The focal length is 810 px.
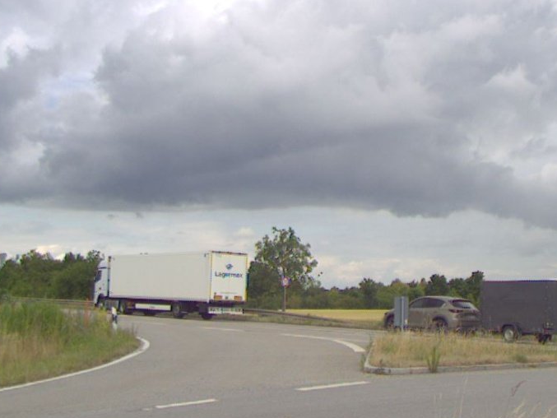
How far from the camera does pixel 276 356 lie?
16.6 meters

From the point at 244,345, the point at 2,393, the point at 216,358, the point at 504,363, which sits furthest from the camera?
the point at 244,345

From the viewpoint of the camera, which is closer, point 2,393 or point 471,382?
point 2,393

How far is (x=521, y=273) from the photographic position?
95.7 ft

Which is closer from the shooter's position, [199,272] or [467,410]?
[467,410]

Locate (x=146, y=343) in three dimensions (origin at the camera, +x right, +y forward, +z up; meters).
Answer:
(-3.37, 20.83, -3.36)

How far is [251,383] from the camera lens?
12.4 metres

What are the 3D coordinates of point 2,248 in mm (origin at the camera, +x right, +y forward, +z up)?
(-5454, 16235, -785)

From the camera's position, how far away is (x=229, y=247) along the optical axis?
4692cm

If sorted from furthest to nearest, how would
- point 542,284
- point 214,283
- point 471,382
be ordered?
point 214,283 → point 542,284 → point 471,382

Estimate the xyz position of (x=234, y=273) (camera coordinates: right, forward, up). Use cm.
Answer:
(-250, 4707, -366)

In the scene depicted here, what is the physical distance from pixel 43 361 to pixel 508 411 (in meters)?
9.59

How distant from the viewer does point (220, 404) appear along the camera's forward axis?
1006 centimetres

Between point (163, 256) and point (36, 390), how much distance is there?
39.8 metres

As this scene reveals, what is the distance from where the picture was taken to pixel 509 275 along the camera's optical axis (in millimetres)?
29595

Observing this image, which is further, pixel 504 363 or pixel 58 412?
pixel 504 363

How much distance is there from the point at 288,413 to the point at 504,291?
72.4ft

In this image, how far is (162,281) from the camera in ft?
168

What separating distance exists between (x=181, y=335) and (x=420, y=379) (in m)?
12.2

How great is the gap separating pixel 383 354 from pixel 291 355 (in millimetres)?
2629

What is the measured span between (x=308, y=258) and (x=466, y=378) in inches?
1802

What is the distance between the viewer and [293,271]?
5983cm

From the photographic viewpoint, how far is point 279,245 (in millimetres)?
58533
